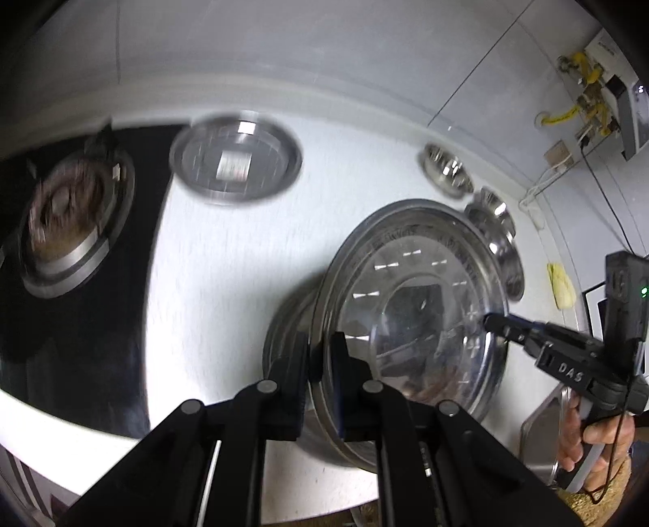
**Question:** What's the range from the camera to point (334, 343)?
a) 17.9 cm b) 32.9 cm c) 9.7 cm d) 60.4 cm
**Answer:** c

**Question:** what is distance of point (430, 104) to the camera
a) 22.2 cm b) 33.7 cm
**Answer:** b

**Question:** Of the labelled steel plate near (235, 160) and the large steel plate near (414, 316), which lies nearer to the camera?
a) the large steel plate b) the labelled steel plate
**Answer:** a

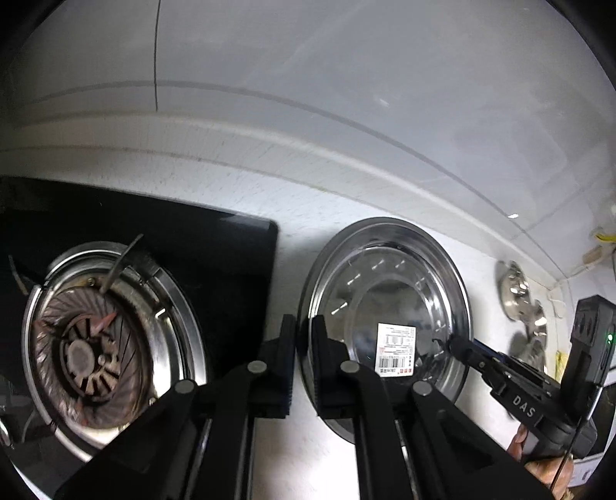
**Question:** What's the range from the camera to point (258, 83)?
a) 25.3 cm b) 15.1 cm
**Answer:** b

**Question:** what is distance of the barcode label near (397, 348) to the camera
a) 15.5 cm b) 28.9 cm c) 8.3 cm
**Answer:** a

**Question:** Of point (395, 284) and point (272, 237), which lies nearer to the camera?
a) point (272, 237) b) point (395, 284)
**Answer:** b

